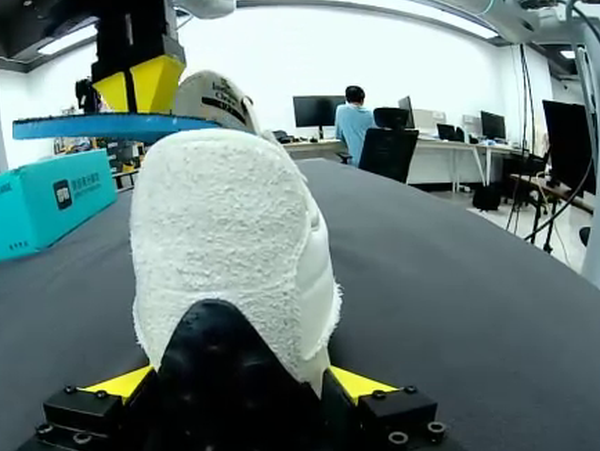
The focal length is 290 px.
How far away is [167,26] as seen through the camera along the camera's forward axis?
0.359ft

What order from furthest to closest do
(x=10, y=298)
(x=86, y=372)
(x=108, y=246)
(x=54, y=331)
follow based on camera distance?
(x=108, y=246) > (x=10, y=298) > (x=54, y=331) > (x=86, y=372)

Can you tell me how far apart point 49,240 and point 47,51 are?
356.8cm

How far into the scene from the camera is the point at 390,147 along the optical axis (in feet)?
6.705

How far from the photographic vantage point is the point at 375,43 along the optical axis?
120.99 inches

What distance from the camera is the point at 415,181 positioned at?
12.152ft

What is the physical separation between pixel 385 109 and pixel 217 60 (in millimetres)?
1986

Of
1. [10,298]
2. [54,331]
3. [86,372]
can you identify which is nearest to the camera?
[86,372]

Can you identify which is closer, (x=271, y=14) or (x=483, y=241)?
(x=483, y=241)

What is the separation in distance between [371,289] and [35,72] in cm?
447.6

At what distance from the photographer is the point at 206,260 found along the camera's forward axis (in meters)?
0.066

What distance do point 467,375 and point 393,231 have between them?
21.5 centimetres

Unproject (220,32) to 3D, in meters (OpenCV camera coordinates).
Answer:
(-0.761, -2.229, 2.713)

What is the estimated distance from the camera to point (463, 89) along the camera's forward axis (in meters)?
3.451

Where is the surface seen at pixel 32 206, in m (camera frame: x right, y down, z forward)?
(-0.432, -0.048, 0.331)

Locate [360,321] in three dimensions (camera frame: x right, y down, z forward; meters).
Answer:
(0.040, 0.060, 0.177)

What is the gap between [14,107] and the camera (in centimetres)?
203.8

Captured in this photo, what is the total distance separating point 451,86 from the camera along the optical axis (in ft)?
11.174

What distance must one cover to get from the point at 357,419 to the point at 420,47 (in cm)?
431.8

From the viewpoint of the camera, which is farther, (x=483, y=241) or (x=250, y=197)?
(x=483, y=241)

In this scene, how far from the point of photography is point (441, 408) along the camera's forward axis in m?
0.107

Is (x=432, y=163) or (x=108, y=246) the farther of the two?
(x=432, y=163)

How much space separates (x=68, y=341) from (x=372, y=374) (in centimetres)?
20.8
